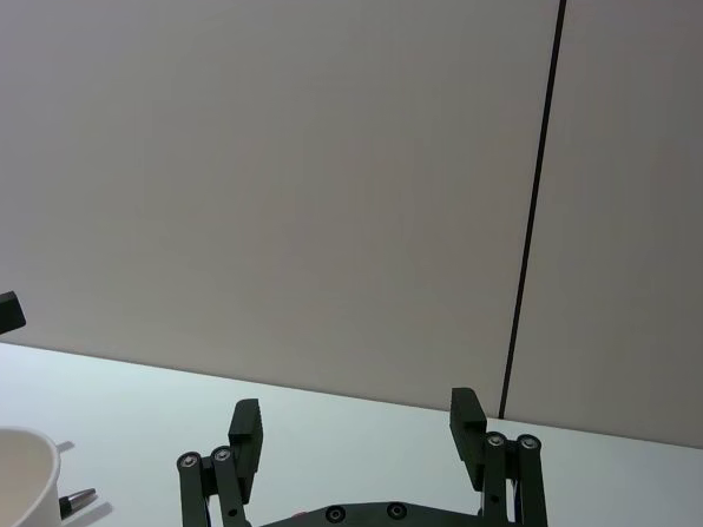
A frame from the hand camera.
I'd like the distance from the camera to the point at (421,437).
37.4 centimetres
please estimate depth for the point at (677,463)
34.6 centimetres
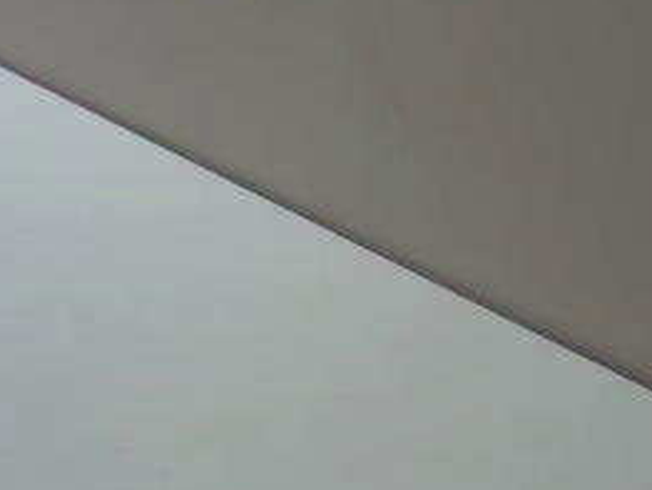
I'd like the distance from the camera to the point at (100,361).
30.5 centimetres
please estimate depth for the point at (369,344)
30.6 centimetres
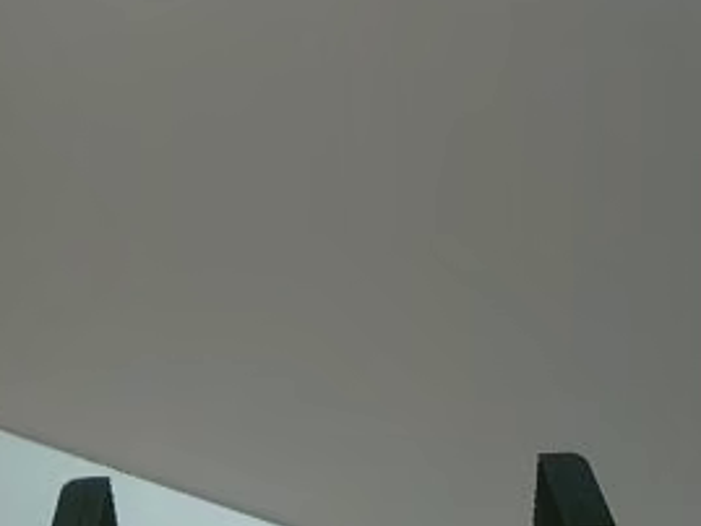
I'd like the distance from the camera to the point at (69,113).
62.2 centimetres
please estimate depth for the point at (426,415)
51.4 centimetres
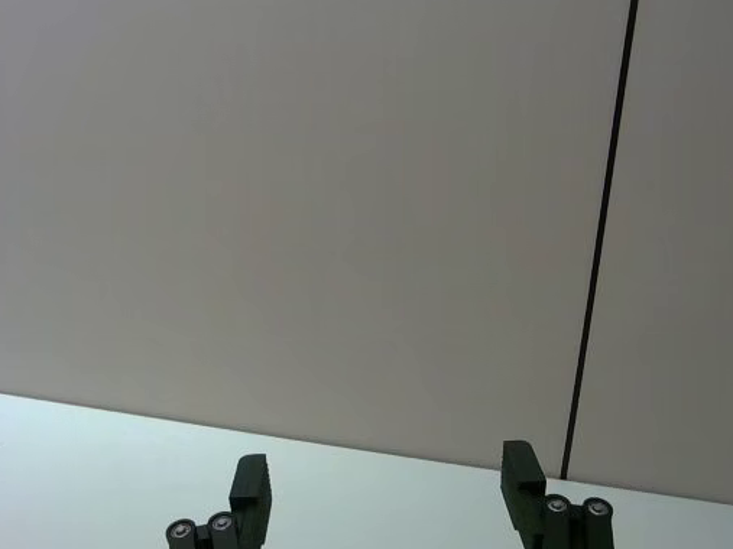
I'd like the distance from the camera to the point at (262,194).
38.8 centimetres
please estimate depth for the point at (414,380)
39.9 centimetres
